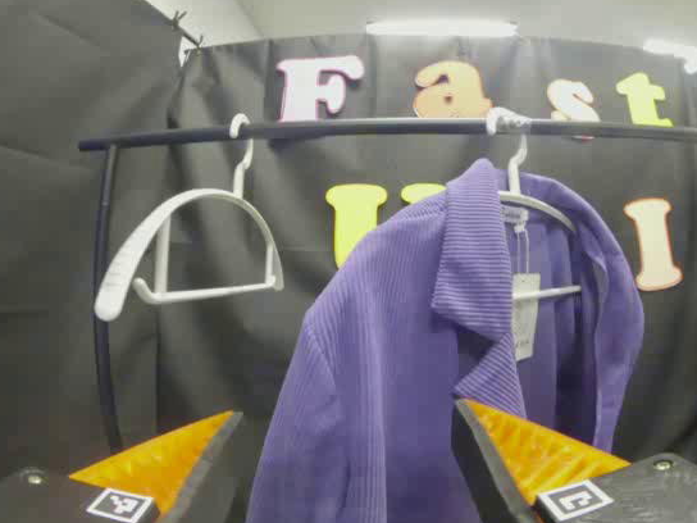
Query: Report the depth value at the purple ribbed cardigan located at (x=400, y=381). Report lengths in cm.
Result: 25.5
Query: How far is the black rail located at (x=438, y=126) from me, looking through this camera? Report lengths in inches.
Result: 14.5
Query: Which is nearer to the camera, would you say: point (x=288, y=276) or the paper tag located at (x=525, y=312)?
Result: paper tag located at (x=525, y=312)
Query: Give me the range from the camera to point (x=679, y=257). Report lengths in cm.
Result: 93.8
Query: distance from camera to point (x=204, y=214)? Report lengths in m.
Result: 1.123
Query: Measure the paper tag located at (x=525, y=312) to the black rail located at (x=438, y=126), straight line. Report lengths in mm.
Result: 222
